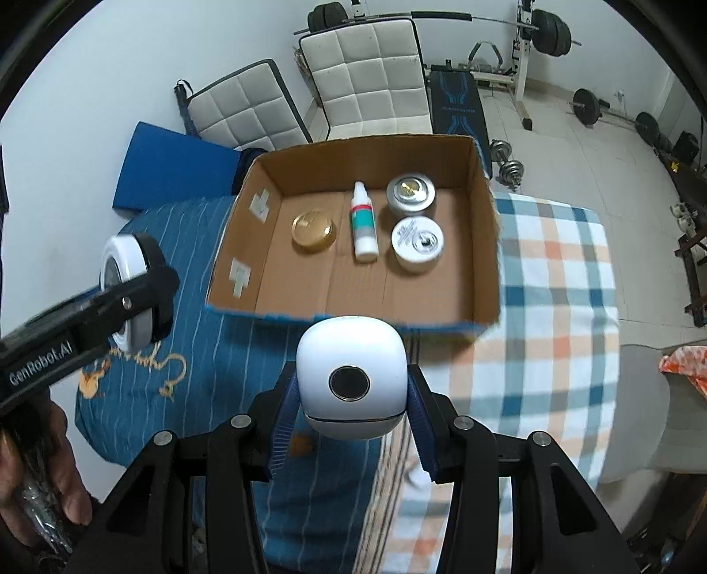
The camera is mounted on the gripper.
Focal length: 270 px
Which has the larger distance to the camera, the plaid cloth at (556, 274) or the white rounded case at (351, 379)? plaid cloth
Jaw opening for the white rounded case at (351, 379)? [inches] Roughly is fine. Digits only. 2
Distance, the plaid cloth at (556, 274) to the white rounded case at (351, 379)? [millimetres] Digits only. 374
